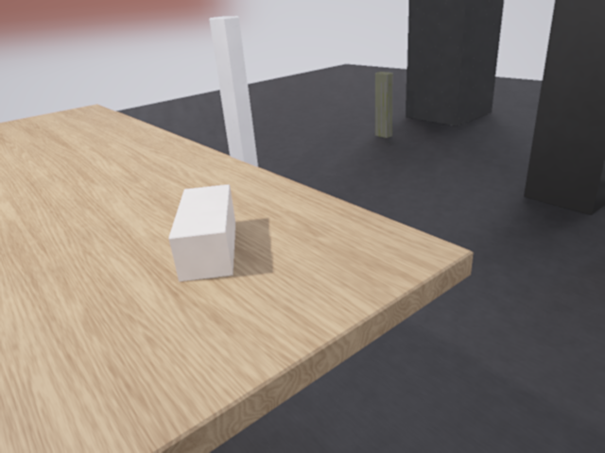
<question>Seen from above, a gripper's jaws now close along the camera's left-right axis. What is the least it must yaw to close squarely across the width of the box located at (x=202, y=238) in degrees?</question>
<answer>About 4 degrees.</answer>
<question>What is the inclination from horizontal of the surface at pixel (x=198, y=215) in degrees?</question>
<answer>About 0 degrees.</answer>
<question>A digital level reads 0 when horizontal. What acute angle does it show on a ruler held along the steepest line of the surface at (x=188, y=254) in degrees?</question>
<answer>About 90 degrees.</answer>
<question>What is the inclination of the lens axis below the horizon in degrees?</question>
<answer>About 27 degrees.</answer>
